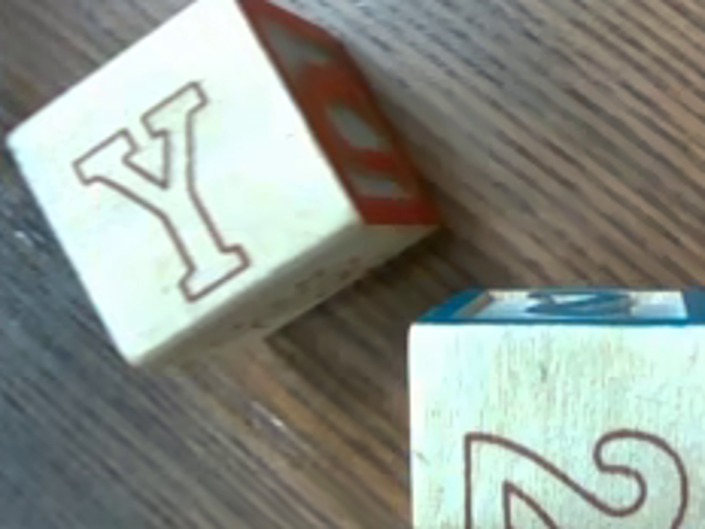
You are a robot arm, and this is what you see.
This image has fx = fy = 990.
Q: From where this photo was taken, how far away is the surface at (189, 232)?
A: The depth is 107 mm.
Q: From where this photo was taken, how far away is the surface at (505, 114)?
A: The depth is 125 mm.
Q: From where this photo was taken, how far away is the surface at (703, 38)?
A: The depth is 115 mm.
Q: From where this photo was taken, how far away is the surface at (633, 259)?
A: The depth is 119 mm.
